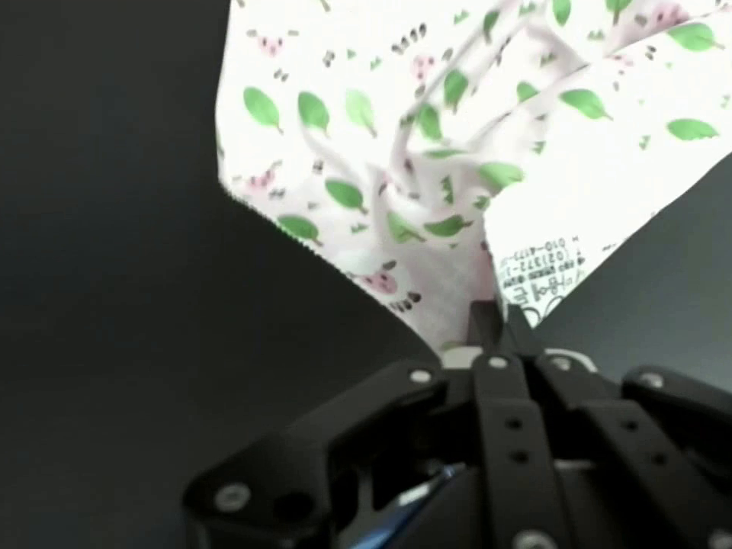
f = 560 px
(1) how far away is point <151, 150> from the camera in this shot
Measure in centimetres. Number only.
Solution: 26
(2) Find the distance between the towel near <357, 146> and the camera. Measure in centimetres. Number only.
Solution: 23
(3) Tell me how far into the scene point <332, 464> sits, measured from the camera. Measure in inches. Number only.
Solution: 4
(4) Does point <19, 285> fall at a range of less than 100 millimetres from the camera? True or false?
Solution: false
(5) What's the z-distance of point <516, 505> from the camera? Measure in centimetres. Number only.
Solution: 8
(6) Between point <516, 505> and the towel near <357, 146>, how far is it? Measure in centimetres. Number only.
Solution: 17
